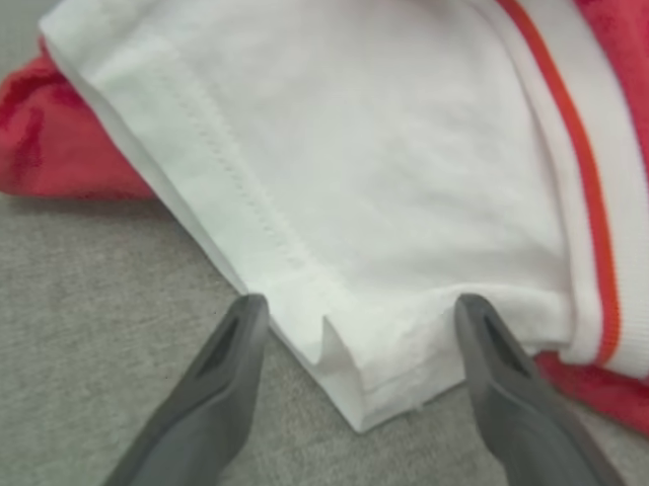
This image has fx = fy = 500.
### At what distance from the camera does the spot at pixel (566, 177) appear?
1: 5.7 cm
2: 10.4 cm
2

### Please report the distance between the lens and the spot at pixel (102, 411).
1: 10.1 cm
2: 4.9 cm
1

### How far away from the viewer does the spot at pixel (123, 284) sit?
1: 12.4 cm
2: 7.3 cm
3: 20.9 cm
1

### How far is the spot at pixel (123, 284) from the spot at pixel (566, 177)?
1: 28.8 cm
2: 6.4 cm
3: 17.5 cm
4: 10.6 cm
4

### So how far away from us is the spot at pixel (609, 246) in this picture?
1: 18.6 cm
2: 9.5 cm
2

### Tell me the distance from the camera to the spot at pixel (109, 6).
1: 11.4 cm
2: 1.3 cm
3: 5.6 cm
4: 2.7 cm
1

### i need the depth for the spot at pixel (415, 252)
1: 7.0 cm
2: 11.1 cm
2

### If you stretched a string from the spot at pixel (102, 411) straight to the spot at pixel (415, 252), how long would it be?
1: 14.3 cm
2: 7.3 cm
2

